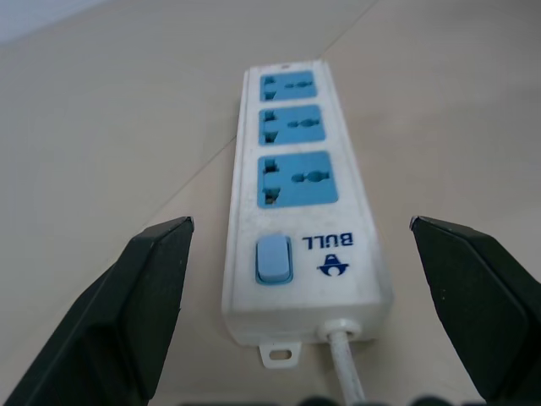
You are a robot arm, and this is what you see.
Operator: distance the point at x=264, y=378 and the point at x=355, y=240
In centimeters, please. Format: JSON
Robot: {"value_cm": 6.1}
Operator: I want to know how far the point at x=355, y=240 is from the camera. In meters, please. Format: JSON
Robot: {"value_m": 0.119}
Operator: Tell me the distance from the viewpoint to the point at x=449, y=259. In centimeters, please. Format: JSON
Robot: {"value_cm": 8.2}
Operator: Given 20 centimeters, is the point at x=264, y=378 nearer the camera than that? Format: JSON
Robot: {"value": true}
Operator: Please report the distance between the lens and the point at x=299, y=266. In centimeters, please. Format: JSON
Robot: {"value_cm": 11.5}
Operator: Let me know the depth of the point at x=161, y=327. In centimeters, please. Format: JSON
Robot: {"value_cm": 7.5}
